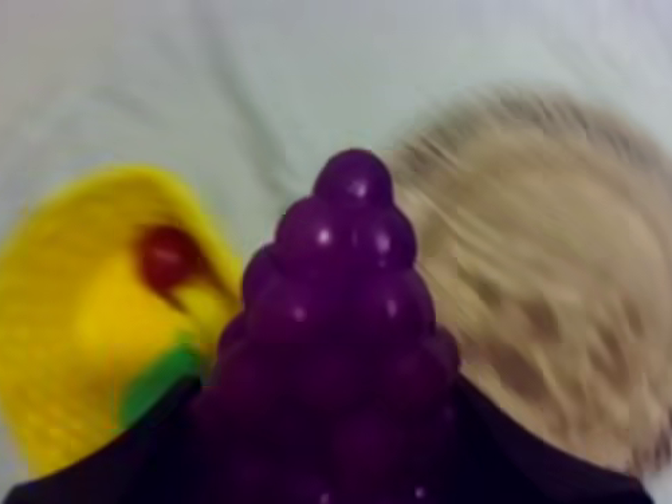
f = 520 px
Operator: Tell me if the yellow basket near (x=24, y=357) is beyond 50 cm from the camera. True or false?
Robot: false
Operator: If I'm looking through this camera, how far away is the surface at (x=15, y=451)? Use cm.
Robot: Looks like 39.3 cm.
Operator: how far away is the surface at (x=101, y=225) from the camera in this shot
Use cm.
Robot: 33.8 cm from the camera.
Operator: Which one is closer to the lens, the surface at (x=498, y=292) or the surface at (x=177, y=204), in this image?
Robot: The surface at (x=177, y=204) is nearer.
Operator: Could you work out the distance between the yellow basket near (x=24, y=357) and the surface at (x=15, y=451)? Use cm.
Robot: Around 15.4 cm.
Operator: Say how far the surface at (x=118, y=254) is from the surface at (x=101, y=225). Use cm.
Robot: It comes to 3.8 cm.
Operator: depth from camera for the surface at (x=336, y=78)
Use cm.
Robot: About 39.8 cm from the camera.
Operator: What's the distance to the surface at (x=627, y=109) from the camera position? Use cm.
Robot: Its depth is about 36.5 cm.
